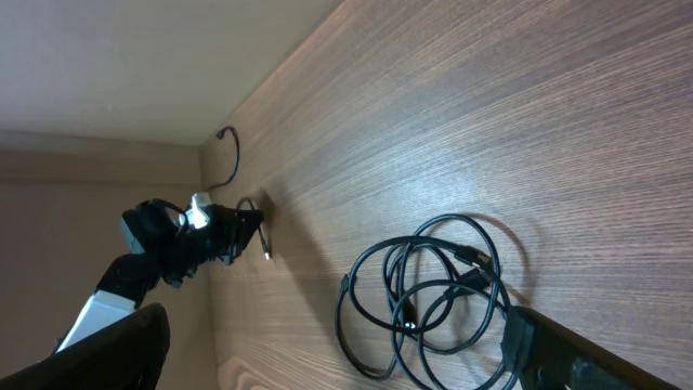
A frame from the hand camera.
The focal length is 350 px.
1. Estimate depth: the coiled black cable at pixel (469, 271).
Roughly 33.8 cm.
